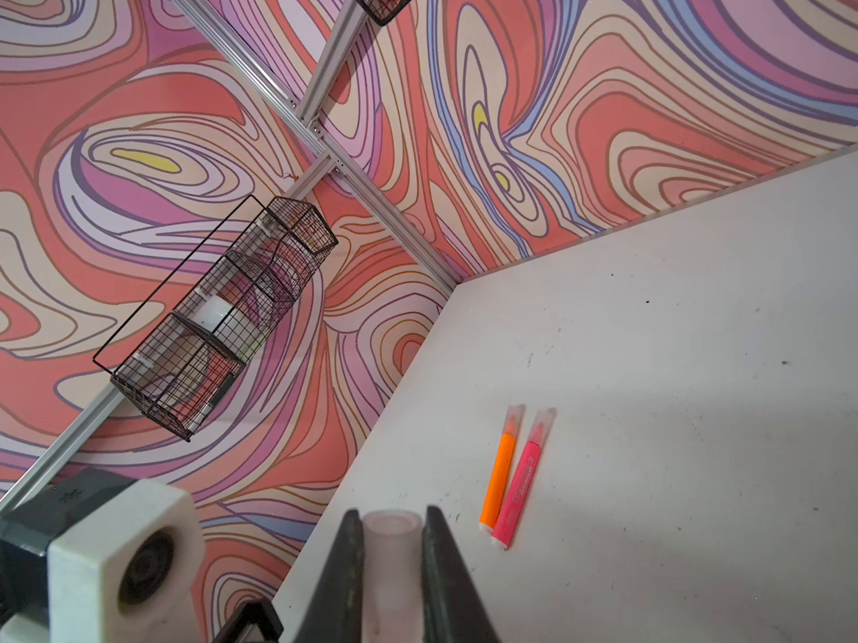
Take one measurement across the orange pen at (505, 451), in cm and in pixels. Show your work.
True size ≈ 13.4 cm
Opposite edges: (486, 530), (517, 405)
Size in the image = √((517 - 486)² + (530 - 405)²) = 129 px
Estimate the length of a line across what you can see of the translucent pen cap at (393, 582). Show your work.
True size ≈ 1.0 cm
Opposite edges: (363, 582), (421, 582)
Size in the image = 421 - 363 = 58 px
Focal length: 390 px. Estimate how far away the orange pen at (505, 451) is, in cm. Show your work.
Distance = focal length · true size / size in the image = 390 · 13.4 / 129 = 40.5 cm
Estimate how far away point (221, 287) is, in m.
0.669
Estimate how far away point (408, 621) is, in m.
0.063
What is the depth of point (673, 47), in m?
0.406
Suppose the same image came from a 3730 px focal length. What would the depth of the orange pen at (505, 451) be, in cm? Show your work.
Distance = focal length · true size / size in the image = 3730 · 13.4 / 129 = 387.5 cm
